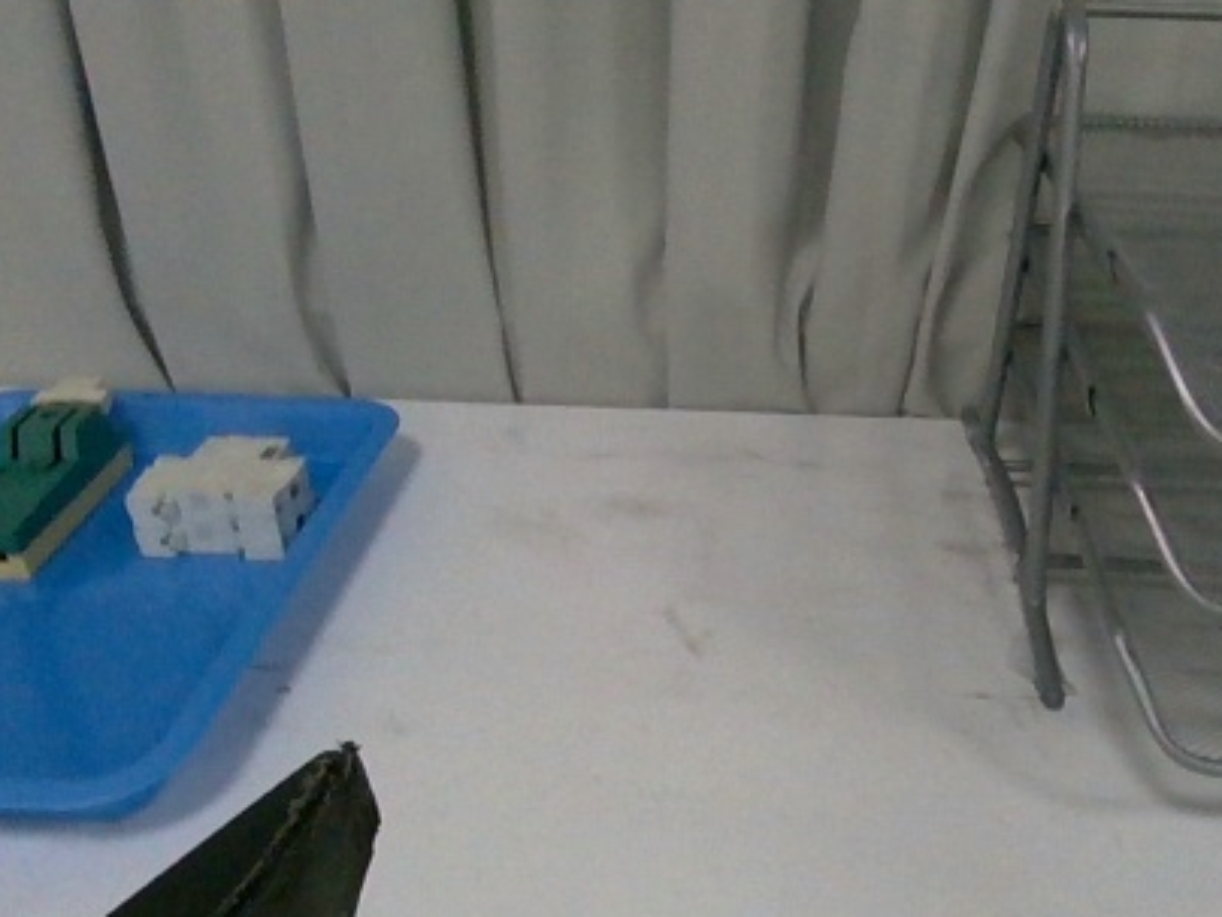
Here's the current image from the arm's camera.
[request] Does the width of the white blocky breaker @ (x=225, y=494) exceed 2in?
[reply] yep
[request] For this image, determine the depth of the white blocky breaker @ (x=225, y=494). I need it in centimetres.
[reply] 59.6cm
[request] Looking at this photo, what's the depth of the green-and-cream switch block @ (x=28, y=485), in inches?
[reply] 24.2in
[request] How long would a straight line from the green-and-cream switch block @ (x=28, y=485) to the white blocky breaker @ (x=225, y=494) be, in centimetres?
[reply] 11.2cm
